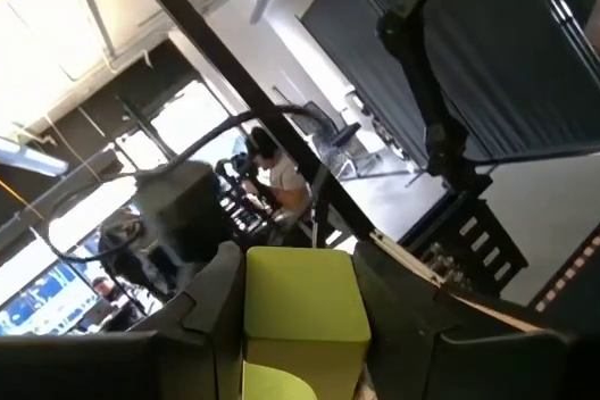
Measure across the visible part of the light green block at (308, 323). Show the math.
Physical size ≈ 2.9 cm
Edges: (244, 321), (368, 326)
Size in pixels = sqrt((368 - 244)^2 + (326 - 321)^2) = 124 px
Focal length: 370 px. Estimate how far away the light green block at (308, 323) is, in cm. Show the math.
Distance from the camera = focal length * physical size / size in pixels = 370 * 2.9 / 124 = 8.7 cm
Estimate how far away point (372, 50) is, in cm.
258.7
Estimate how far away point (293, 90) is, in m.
4.103
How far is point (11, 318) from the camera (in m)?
3.725
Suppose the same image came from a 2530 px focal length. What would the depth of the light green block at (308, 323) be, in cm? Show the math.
Distance from the camera = focal length * physical size / size in pixels = 2530 * 2.9 / 124 = 59.2 cm
